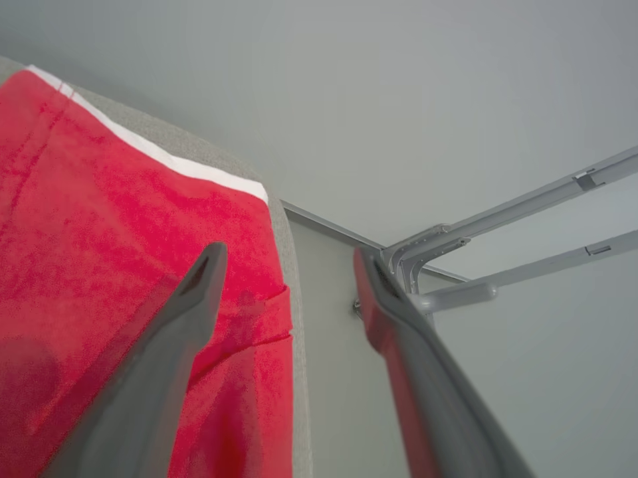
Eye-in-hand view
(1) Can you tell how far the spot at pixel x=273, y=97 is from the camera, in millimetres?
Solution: 484
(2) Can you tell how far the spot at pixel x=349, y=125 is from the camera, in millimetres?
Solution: 539
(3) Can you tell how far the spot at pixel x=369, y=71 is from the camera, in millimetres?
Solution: 460
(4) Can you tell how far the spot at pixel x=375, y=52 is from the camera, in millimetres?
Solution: 437
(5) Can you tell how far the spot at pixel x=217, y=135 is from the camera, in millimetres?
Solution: 533
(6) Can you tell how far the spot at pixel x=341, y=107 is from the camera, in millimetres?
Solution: 509
